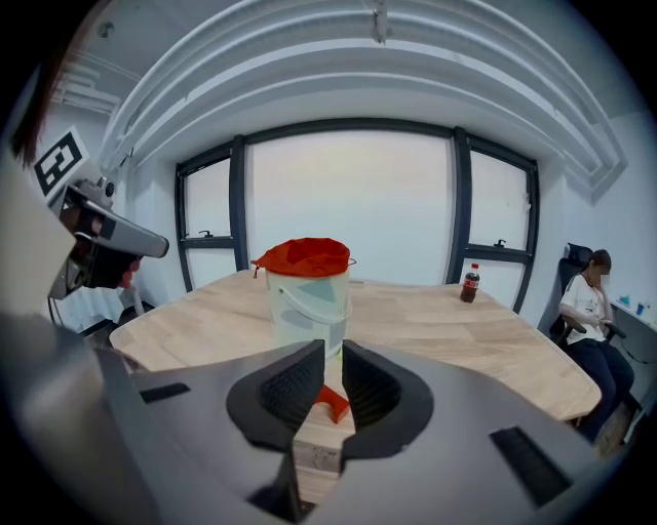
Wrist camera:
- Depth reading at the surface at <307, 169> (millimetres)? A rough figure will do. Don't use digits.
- One thousand twenty-five millimetres
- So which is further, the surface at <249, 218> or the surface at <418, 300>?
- The surface at <249, 218>
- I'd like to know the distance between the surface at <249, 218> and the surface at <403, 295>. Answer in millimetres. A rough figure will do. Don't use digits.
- One thousand two hundred fifty-three millimetres
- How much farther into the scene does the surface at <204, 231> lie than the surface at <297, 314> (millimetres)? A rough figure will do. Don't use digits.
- One thousand twelve millimetres
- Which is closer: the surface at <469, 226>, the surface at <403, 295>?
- The surface at <403, 295>
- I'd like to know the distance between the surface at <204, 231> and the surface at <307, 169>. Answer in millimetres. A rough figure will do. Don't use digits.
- One thousand one hundred sixty-three millimetres
